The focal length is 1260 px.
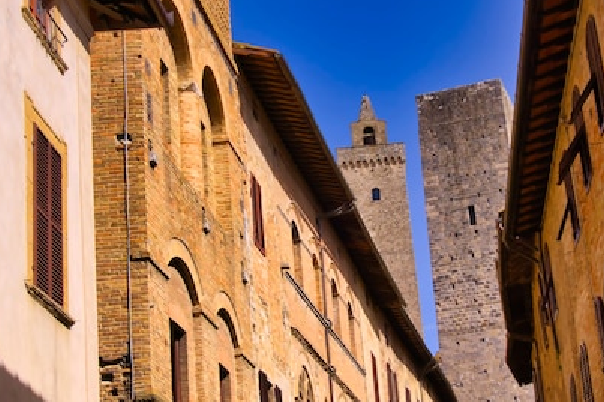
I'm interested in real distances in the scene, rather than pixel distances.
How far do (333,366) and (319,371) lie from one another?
4.64 feet

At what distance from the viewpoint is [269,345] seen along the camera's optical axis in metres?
19.5

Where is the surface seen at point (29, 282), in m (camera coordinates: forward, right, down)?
(10.34, -2.22, 0.67)

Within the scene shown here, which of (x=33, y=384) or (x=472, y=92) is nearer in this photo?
(x=33, y=384)

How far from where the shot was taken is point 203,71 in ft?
57.5

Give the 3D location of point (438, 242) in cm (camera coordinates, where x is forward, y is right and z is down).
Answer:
(5765, 624, 188)

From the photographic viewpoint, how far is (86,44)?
42.9ft

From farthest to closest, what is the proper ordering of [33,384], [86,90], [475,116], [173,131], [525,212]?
[475,116] > [525,212] > [173,131] > [86,90] > [33,384]

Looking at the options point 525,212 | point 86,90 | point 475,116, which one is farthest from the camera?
point 475,116

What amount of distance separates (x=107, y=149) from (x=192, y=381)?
2.97 m

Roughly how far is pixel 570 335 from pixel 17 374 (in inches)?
447

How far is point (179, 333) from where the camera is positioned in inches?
586

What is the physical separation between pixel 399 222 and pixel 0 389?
60493 millimetres

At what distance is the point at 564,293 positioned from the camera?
1905cm

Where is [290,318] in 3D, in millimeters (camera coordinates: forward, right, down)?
(21682, -206, 2021)

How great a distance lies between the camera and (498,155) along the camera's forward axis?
190 feet

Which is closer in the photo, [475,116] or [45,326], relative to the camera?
[45,326]

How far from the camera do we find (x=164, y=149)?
14.9 metres

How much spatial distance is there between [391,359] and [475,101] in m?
27.3

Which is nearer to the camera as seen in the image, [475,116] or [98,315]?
[98,315]

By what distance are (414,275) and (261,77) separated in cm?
4902

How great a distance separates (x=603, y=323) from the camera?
607 inches

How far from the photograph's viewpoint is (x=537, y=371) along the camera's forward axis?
95.7 ft
